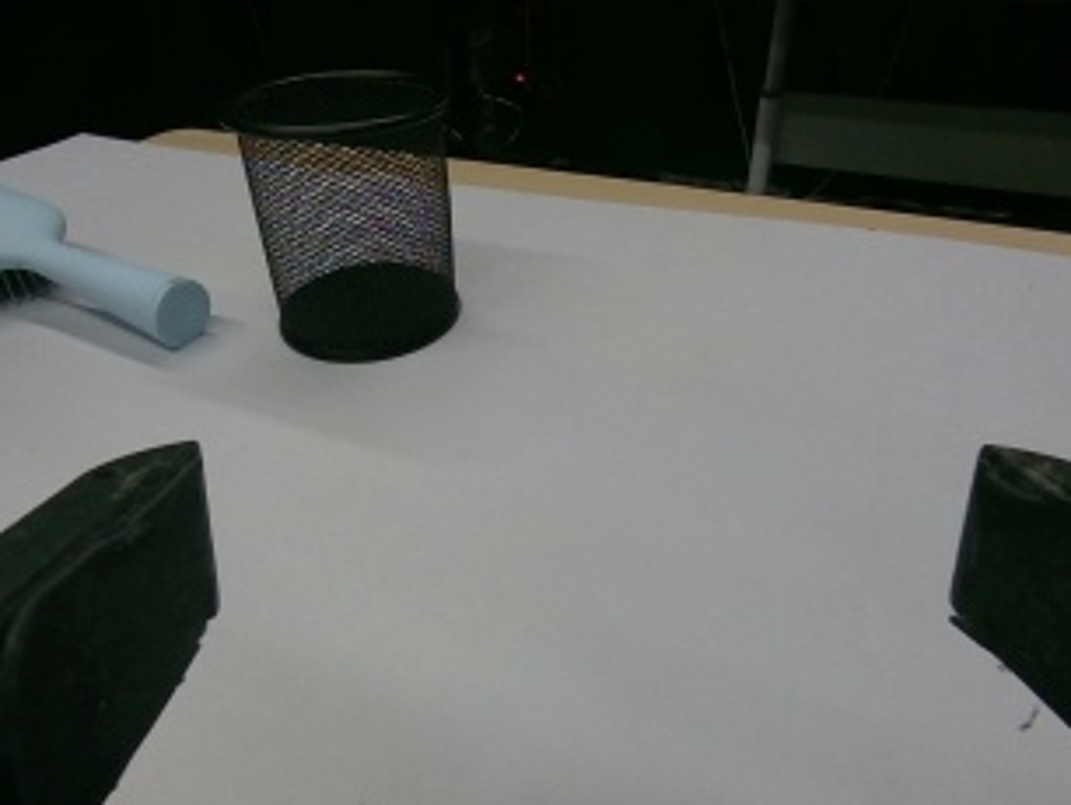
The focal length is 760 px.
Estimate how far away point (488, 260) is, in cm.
39.8
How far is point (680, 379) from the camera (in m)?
0.304
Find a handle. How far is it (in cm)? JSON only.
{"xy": [155, 302], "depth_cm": 32.3}
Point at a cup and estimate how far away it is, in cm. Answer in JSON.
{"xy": [337, 131], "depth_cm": 26.6}
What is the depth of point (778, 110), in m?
1.539
